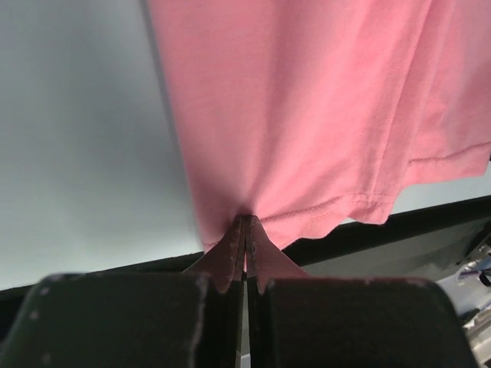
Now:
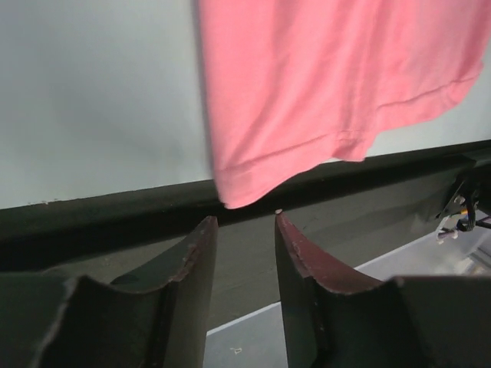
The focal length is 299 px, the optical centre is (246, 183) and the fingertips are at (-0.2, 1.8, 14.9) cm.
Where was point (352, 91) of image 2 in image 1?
[372, 154]
